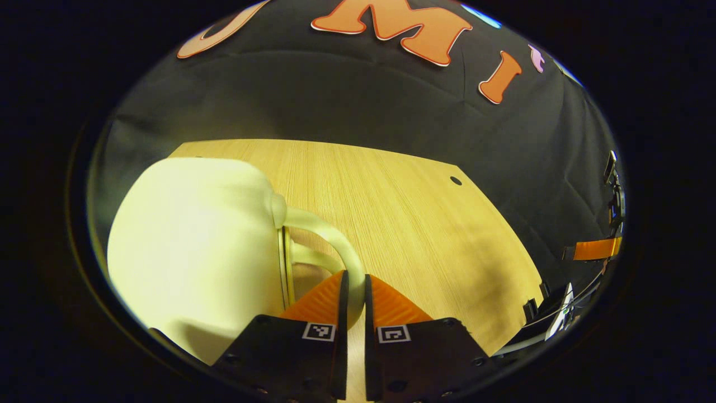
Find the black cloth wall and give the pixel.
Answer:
(347, 95)

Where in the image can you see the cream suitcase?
(190, 252)

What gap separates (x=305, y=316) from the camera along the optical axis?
2.93 inches
